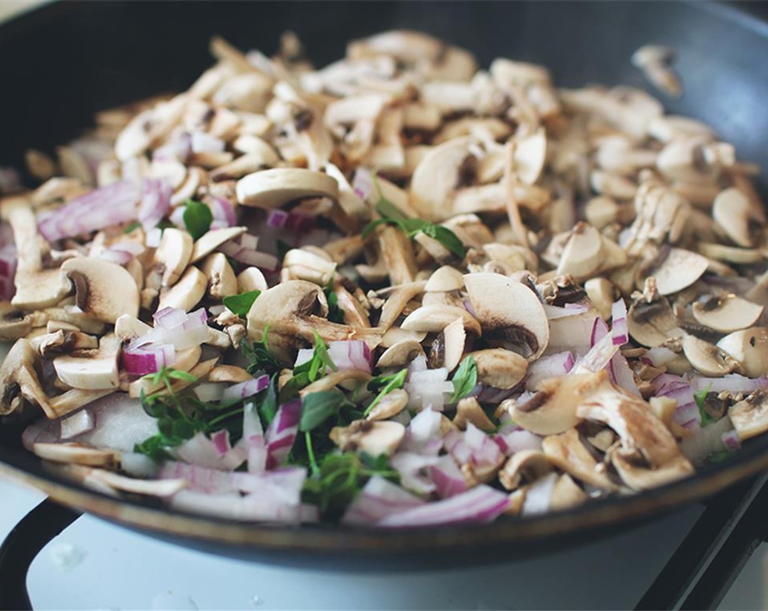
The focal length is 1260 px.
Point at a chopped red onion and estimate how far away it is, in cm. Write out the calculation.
Pixel: (453, 509)
Edge pixels: (376, 524), (508, 499)
Size in the image = sqrt((508 - 376)^2 + (524 - 499)^2) = 134 px
Physical size: about 3.7 cm
Distance = focal length * physical size / size in the image = 1260 * 3.7 / 134 = 34.8 cm
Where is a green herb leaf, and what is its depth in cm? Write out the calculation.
Pixel: (320, 408)
Edge pixels: (299, 423), (343, 394)
Size in the image = sqrt((343 - 299)^2 + (423 - 394)^2) = 53 px
Physical size: about 1.5 cm
Distance = focal length * physical size / size in the image = 1260 * 1.5 / 53 = 35.7 cm
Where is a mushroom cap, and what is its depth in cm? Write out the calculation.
Pixel: (284, 187)
Edge pixels: (237, 191), (338, 183)
Size in the image = sqrt((338 - 237)^2 + (191 - 183)^2) = 101 px
Physical size: about 3.4 cm
Distance = focal length * physical size / size in the image = 1260 * 3.4 / 101 = 42.4 cm
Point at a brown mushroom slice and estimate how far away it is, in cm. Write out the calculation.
Pixel: (301, 315)
Edge pixels: (253, 304), (379, 335)
Size in the image = sqrt((379 - 253)^2 + (335 - 304)^2) = 130 px
Physical size: about 4.0 cm
Distance = focal length * physical size / size in the image = 1260 * 4.0 / 130 = 38.8 cm
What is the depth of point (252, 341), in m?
0.39
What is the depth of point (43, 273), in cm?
42.8
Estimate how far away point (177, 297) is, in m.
0.40
